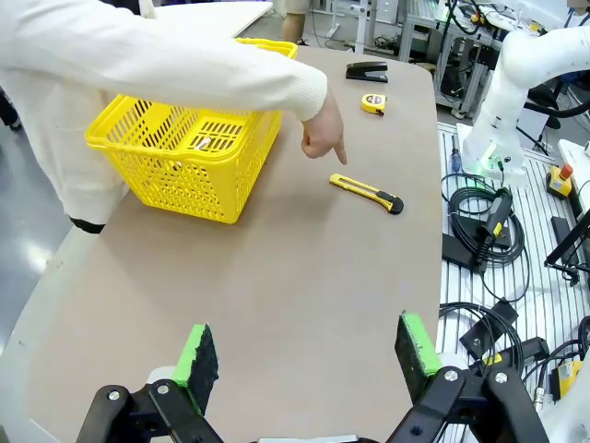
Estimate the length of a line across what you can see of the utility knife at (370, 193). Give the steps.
Actual span ≈ 14.3 cm
Endpoints: (333, 174), (402, 209)
Span in pixels = √((402 − 333)² + (209 − 174)²) = 77 px
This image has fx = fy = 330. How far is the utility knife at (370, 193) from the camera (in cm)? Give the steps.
Depth = focal length × actual span ÷ span in pixels = 330 × 14.3 ÷ 77 = 61.3 cm
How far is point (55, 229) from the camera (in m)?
1.637
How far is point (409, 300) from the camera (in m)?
0.476
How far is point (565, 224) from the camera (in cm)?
71.3
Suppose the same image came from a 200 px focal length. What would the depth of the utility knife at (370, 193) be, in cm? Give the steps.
Depth = focal length × actual span ÷ span in pixels = 200 × 14.3 ÷ 77 = 37.1 cm
